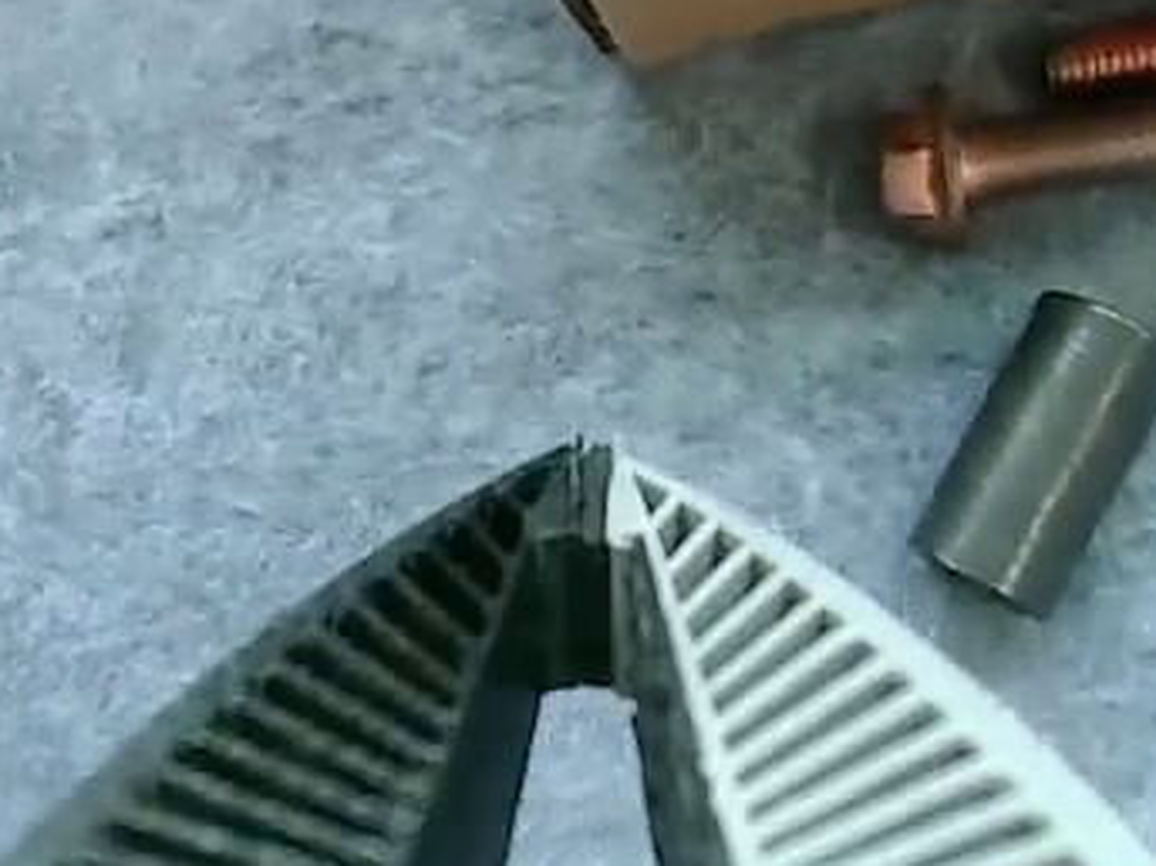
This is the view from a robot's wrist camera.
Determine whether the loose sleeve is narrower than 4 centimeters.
Yep
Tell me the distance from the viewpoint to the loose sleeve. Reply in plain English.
Along the camera's viewing axis, the loose sleeve is 16 centimeters out.
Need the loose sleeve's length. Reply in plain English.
A ruler laid along the loose sleeve would read about 3 centimeters.
